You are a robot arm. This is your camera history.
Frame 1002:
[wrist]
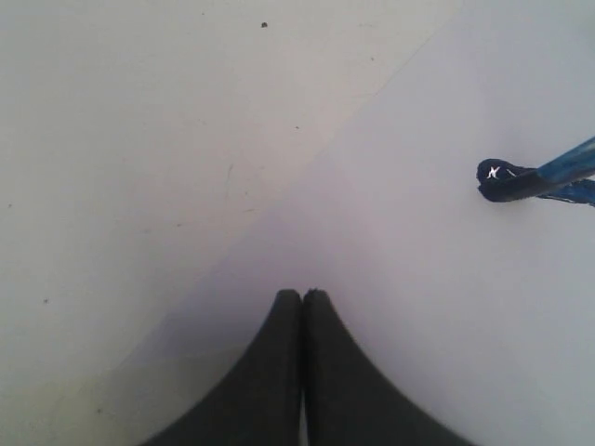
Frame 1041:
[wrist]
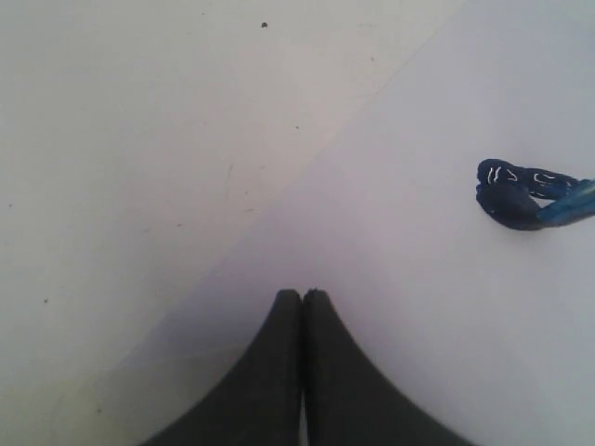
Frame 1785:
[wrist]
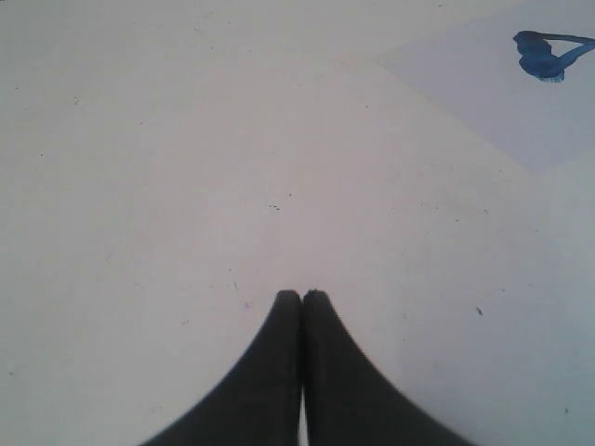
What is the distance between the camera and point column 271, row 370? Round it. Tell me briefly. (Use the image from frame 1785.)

It's 0.08 m away.

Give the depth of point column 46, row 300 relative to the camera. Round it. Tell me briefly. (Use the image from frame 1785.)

The camera is 0.27 m from point column 46, row 300.

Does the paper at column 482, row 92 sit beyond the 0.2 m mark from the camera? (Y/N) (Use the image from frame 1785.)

Y

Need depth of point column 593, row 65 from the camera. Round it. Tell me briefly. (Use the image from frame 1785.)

0.41 m or so.

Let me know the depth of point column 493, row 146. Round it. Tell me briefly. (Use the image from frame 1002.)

0.21 m from the camera.

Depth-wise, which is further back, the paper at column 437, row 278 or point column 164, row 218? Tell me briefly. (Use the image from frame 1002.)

The paper at column 437, row 278 is more distant.

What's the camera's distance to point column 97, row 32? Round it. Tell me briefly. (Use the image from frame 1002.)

Roughly 0.16 m.

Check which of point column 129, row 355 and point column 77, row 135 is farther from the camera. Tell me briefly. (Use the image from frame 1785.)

Point column 77, row 135, it's more distant.

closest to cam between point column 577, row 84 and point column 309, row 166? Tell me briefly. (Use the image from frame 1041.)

Looks like point column 309, row 166.

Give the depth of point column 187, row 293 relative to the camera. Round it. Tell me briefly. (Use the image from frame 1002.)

0.13 m from the camera.

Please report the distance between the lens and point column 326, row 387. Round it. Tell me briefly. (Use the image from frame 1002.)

Maybe 0.07 m.

